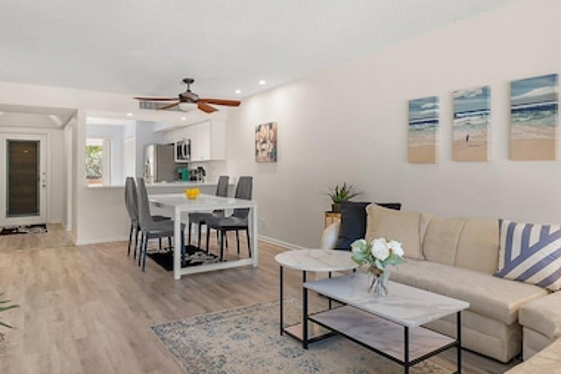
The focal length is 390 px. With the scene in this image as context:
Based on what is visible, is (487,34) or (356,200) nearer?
(487,34)

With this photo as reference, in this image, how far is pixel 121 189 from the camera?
6.55 meters

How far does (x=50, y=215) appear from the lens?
8405mm

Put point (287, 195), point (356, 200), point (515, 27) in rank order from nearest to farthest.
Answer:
point (515, 27) < point (356, 200) < point (287, 195)

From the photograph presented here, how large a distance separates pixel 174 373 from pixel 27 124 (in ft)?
25.6

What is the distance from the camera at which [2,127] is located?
7916 mm

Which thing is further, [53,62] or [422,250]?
[53,62]

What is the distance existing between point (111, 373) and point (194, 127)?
6.00 m

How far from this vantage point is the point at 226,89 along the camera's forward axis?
6.27 meters

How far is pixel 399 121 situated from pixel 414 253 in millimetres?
1472

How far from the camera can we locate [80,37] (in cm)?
387

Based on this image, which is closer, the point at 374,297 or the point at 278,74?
the point at 374,297

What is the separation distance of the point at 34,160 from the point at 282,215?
230 inches

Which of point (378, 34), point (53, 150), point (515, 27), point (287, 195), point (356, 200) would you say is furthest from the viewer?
point (53, 150)

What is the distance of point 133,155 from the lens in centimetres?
919

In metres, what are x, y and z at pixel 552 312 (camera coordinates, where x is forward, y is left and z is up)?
(2.15, -1.50, -0.69)

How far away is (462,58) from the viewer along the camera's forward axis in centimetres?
354

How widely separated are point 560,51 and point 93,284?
4.62 m

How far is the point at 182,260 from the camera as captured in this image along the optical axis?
15.9 ft

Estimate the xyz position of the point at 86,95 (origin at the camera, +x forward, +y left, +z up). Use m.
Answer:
(6.30, 3.13, 1.48)

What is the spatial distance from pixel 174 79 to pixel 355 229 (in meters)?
3.52

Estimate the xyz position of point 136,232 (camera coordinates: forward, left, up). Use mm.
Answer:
(5444, 2013, -639)

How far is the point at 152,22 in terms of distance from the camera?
11.6ft
